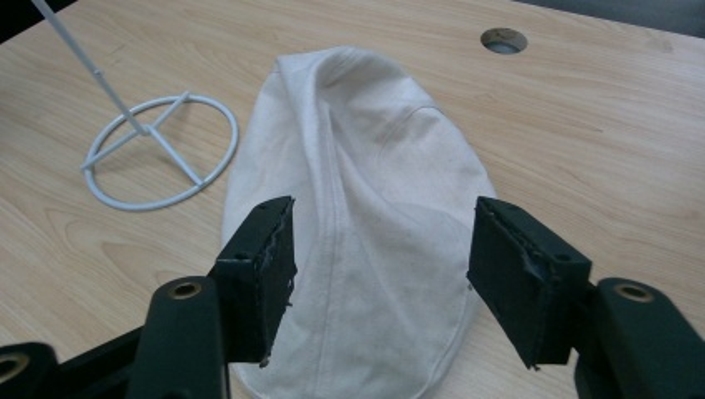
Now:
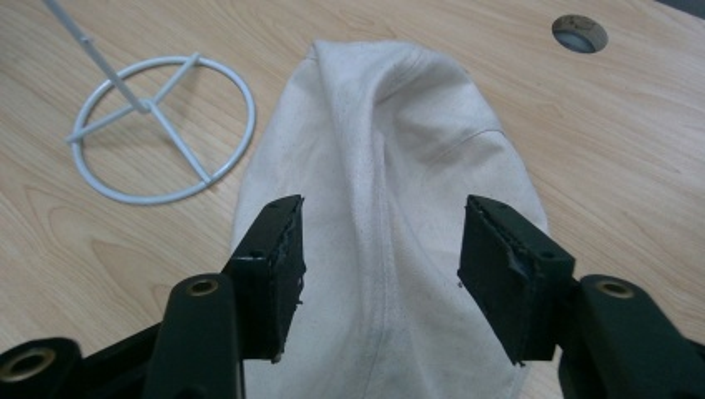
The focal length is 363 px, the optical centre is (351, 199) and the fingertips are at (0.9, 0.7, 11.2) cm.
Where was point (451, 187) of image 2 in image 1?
[403, 158]
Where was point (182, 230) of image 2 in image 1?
[180, 226]
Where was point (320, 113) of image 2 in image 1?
[286, 112]
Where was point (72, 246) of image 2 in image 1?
[85, 250]
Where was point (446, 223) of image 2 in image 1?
[404, 188]
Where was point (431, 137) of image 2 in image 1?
[379, 118]
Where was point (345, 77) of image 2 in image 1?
[298, 72]
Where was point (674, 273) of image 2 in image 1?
[609, 208]
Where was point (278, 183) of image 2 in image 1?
[257, 172]
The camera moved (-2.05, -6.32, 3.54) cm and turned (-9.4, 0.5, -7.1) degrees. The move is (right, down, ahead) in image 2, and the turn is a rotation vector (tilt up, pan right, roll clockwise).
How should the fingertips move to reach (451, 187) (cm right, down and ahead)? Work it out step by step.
In image 1: (403, 158)
Lens distortion: small
Corrected for the turn = (403, 158) rotated by (9.4, -0.5, 7.1) degrees = (410, 103)
Shift in y = 103 − 187 = -84 px
Pixels from centre = 103 − 199 = -96 px
Depth = (focal length × move down − pixels from centre × move ahead) / shift = (363 × (-6.32) − (-96) × 3.54) / (-84) = (-2294.16 − (-339.84)) / (-84) = -1954.32 / (-84) = 23.3 cm
Right of the camera = (x − centre x) × depth / focal length = (451 − 351) × 23.3 / 363 = 6.4 cm
Down from the camera = (y − centre y) × depth / focal length = (187 − 199) × 23.3 / 363 = -0.8 cm
Offset = (right, down, depth) − fingertips = (6.4, -0.8, 23.3) − (0.9, 0.7, 11.2) = (5.5, -1.5, 12.1) cm
Would the fingertips close on that exact spot? no
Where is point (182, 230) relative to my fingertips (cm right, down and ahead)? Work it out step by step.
In image 1: (180, 226)
Lens distortion: small
Corrected for the turn = (180, 226) rotated by (9.4, -0.5, 7.1) degrees = (177, 145)
Shift in y = 145 − 230 = -85 px
Pixels from centre = 145 − 199 = -54 px
Depth = (focal length × move down − pixels from centre × move ahead) / shift = (363 × (-6.32) − (-54) × 3.54) / (-85) = (-2294.16 − (-191.16)) / (-85) = -2103 / (-85) = 24.7 cm
Right of the camera = (x − centre x) × depth / focal length = (182 − 351) × 24.7 / 363 = -11.5 cm
Down from the camera = (y − centre y) × depth / focal length = (230 − 199) × 24.7 / 363 = 2.1 cm
Offset = (right, down, depth) − fingertips = (-11.5, 2.1, 24.7) − (0.9, 0.7, 11.2) = (-12.4, 1.4, 13.5) cm
Would the fingertips close on that exact spot? no
